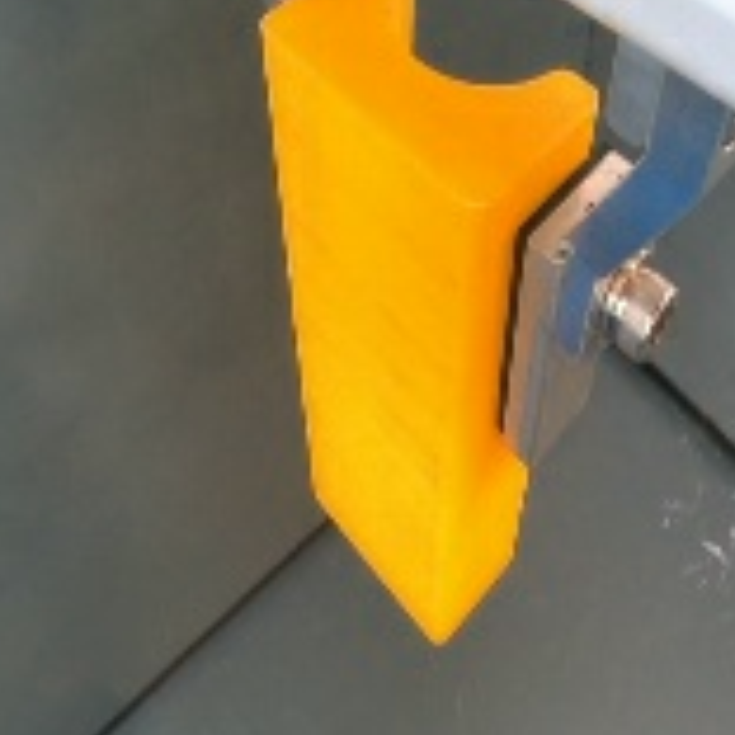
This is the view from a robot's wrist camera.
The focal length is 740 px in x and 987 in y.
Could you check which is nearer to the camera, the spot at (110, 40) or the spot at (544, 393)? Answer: the spot at (544, 393)
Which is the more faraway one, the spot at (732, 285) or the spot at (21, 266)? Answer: the spot at (732, 285)
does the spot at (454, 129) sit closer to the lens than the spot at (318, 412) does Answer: yes
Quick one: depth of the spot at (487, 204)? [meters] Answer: approximately 0.102m
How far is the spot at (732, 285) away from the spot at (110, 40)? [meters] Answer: approximately 0.301m
